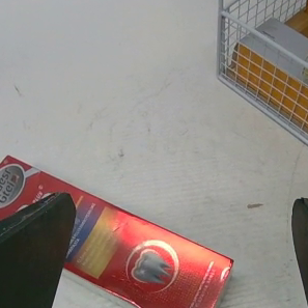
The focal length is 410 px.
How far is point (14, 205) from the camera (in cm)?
29.6
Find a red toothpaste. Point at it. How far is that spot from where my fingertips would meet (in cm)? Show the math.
Where the fingertips would meet: at (181, 206), depth ~ 14.9 cm
Red toothpaste: at (114, 253), depth ~ 27.5 cm
Ahead = object depth - fingertip depth = 27.5 - 14.9 = 12.6 cm
Right of the fingertips ~ -4.9 cm
Down from the fingertips ~ 4.7 cm
Distance = sqrt(ahead**2 + right**2 + down**2) = sqrt(12.6**2 + (-4.9)**2 + 4.7**2) = 14.3 cm
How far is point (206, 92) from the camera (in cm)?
39.1
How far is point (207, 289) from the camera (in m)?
0.260
